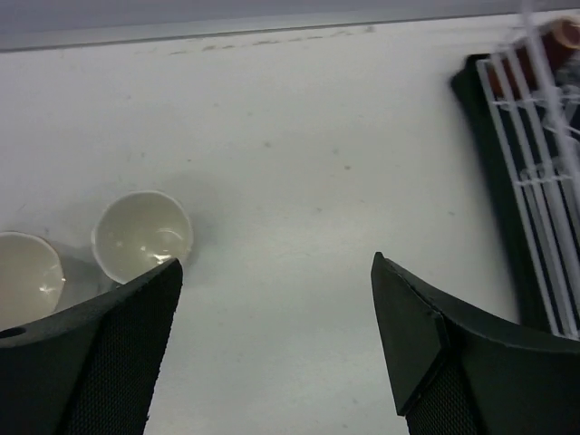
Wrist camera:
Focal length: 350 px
Prompt: camera to point x=238, y=378 distance pls
Response: 39.7 cm

Prompt: Which is closer to where the photo was taken from, point x=17, y=352 or point x=210, y=24?
Response: Point x=17, y=352

Prompt: Tell me by how much point x=455, y=35 is farther from the camera than point x=260, y=278.
Response: 11.2 cm

Prompt: What's the depth to point x=111, y=335?
Response: 9.2 cm

